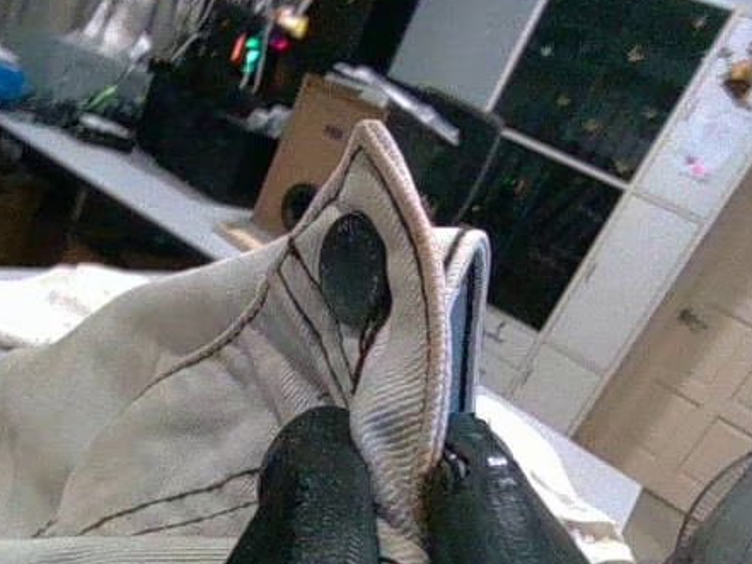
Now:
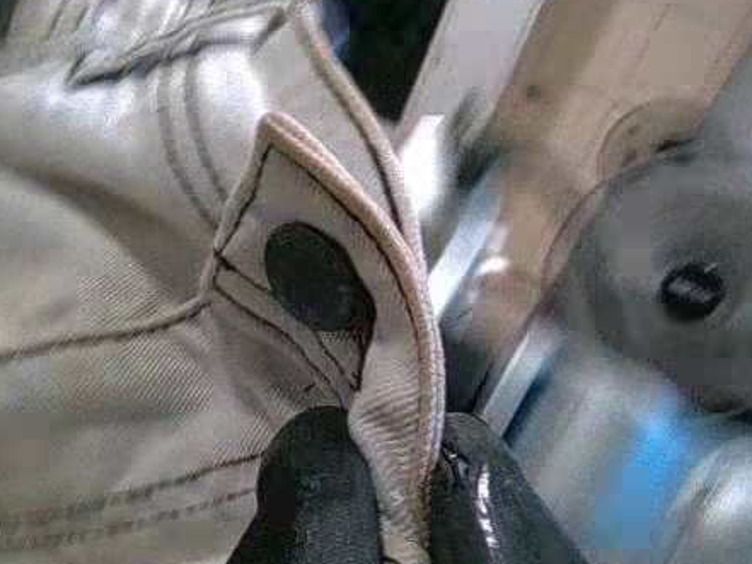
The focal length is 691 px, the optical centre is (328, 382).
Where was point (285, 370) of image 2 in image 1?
moved
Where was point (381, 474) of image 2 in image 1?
moved
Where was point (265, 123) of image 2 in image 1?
moved
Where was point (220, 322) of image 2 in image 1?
moved
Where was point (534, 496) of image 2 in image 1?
on the gripper
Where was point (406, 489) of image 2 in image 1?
moved
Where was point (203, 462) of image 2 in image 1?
moved
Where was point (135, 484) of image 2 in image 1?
moved
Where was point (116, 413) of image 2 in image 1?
moved
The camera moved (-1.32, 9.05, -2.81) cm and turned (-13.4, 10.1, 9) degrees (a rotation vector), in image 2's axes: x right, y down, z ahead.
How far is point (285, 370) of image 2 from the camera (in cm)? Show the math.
Same point in image 1: it moved, so can't triangulate
Depth by eye ≈ 9.9 cm
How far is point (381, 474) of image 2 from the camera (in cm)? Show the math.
Same point in image 1: it moved, so can't triangulate
Depth by eye ≈ 7.3 cm
